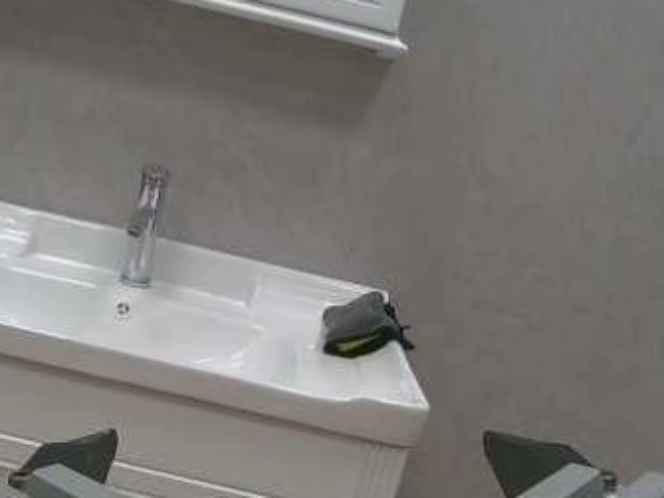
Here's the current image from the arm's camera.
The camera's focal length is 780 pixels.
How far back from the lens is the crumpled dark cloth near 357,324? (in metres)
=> Close to 1.110 metres.
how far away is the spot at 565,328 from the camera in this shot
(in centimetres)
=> 129.6 centimetres from the camera.
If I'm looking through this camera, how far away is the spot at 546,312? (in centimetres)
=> Roughly 129.0 centimetres from the viewpoint.
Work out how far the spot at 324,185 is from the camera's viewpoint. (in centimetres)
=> It's about 123.9 centimetres away.
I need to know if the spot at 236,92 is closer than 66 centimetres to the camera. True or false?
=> false
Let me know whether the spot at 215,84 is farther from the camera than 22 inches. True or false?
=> true
